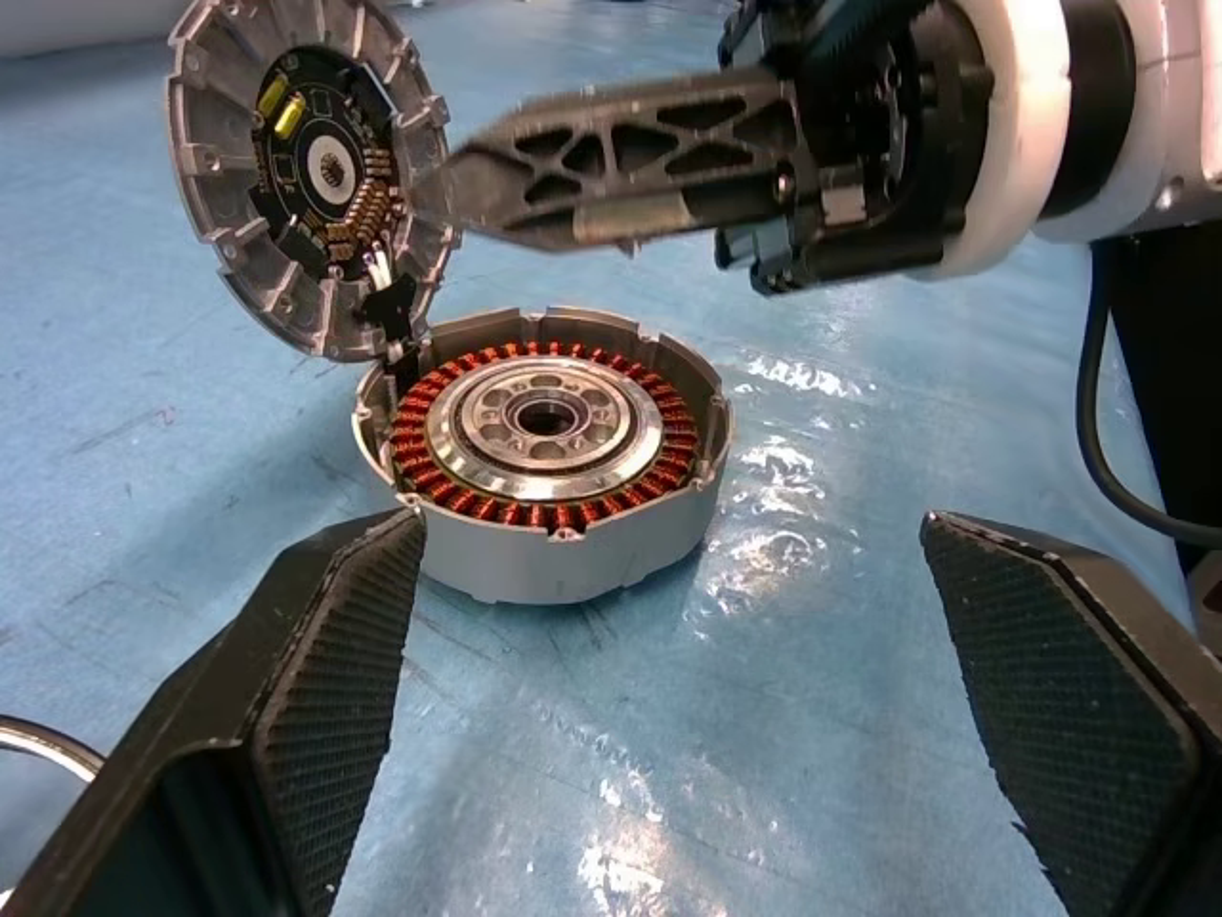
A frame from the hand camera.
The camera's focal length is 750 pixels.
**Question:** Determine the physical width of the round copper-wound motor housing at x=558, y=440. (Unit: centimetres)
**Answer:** 8.5

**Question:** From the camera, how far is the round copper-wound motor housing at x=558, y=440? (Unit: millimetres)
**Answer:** 184

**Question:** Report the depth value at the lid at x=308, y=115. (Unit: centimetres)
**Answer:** 17.1

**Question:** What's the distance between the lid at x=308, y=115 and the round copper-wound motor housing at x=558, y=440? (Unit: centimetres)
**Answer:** 9.5

